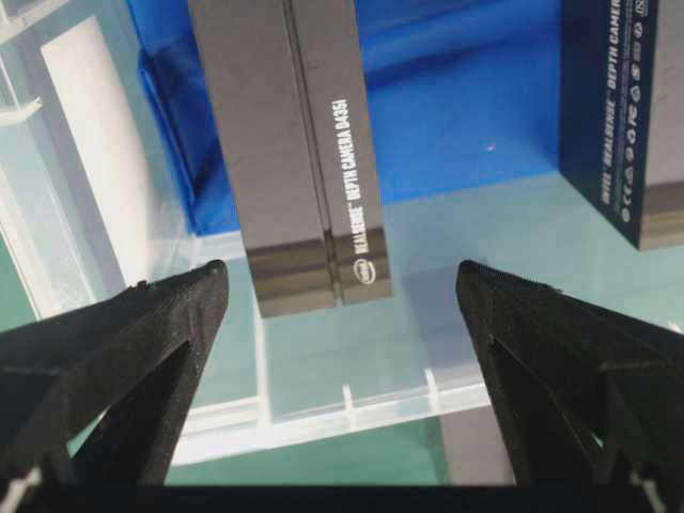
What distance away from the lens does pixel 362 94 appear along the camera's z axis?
239mm

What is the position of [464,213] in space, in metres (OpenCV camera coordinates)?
(0.071, -0.020, 0.361)

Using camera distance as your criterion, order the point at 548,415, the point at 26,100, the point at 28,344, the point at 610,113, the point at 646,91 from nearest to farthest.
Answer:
the point at 28,344 < the point at 548,415 < the point at 26,100 < the point at 646,91 < the point at 610,113

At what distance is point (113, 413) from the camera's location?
13.2 centimetres

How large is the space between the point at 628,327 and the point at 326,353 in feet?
0.562

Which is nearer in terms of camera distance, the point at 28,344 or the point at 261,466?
the point at 28,344

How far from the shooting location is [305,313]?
0.297 metres

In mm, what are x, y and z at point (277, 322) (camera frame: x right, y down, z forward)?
(-23, 30, 291)

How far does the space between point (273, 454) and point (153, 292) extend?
0.338 m

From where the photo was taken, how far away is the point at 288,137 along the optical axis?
243 millimetres

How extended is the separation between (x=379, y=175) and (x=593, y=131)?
0.338 feet

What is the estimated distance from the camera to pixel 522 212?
1.166ft

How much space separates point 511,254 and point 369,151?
0.439 feet

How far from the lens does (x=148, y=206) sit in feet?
0.911

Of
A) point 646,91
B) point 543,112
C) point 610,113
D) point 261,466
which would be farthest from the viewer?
point 261,466

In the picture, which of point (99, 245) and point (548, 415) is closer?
point (548, 415)

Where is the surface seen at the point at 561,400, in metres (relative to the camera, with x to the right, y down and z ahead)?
(0.035, 0.023, 0.104)

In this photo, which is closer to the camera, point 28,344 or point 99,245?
point 28,344

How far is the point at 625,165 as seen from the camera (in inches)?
10.87

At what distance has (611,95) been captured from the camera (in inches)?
10.96

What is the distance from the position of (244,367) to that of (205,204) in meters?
0.100

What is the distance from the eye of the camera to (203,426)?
0.239m

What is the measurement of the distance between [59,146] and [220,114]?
2.25 inches
